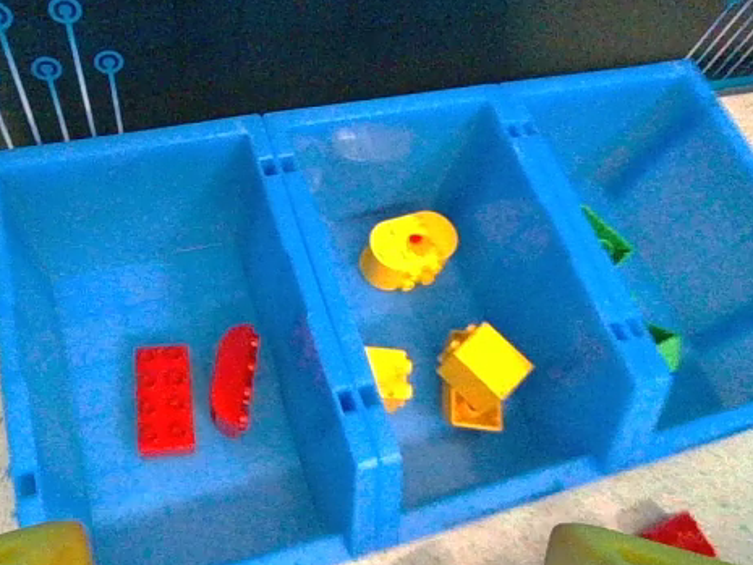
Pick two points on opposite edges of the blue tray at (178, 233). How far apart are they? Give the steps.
True size: about 24.3 cm
Opposite edges: (379, 101), (440, 529)
Size in the image = sqrt((440 - 379)^2 + (529 - 101)^2) = 432 px
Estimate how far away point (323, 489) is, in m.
0.345
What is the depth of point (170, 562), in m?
0.354
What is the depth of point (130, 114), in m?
0.431
